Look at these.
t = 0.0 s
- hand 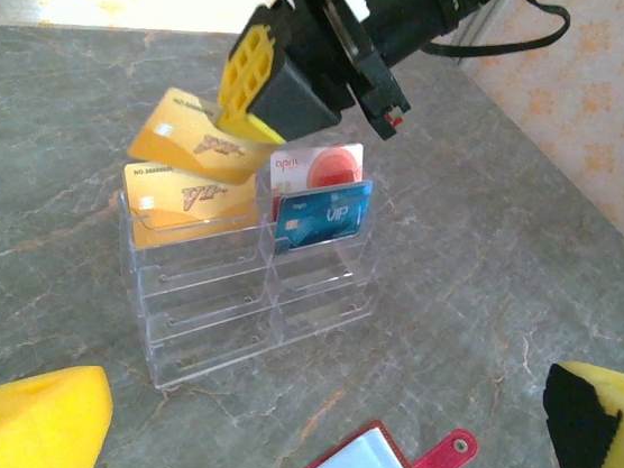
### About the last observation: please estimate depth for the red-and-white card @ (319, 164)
about 357 mm

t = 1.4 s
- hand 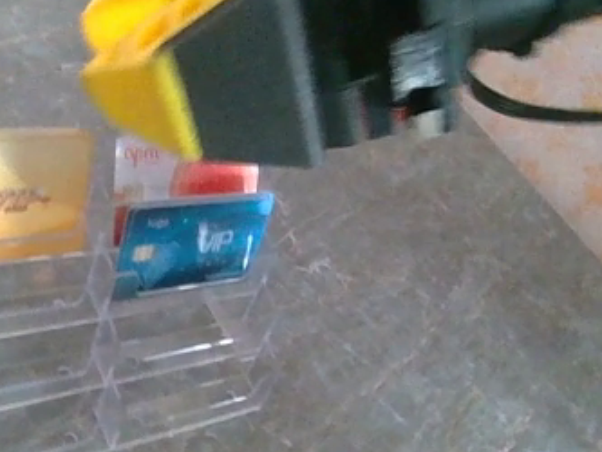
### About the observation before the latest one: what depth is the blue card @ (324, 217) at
about 364 mm

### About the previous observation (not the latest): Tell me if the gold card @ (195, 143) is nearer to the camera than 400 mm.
yes

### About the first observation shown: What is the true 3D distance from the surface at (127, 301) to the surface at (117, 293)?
about 10 mm

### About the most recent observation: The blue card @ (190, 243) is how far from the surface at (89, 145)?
about 74 mm

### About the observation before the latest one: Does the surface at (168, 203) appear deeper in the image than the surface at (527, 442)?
no

